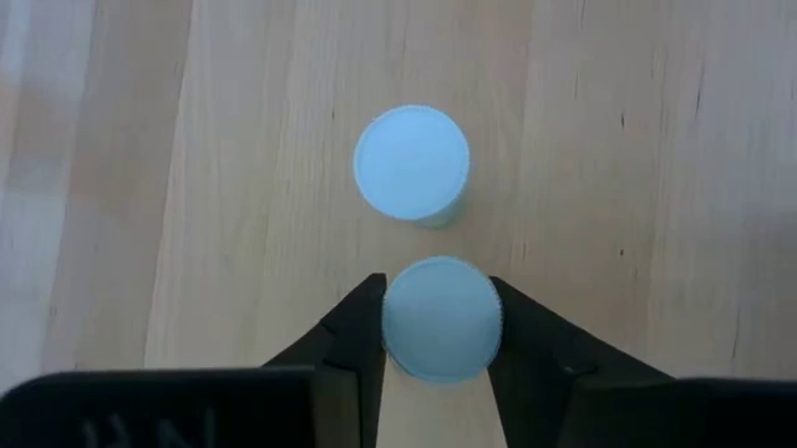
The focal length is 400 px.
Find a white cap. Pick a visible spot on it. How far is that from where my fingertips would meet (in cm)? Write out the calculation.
Where the fingertips would meet: pixel (439, 298), depth ≈ 11.0 cm
White cap: pixel (411, 151), depth ≈ 9.1 cm
Forward = object depth - fingertip depth = 9.1 - 11.0 = -1.9 cm
Right of the fingertips ≈ -0.8 cm
Down from the fingertips ≈ -3.6 cm
Straight-line distance = √(forward² + right² + down²) = √((-1.9)² + (-0.8)² + (-3.6)²) = 4.1 cm
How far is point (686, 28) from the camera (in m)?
0.14
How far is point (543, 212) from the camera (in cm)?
14.6
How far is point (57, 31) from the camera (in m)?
0.18
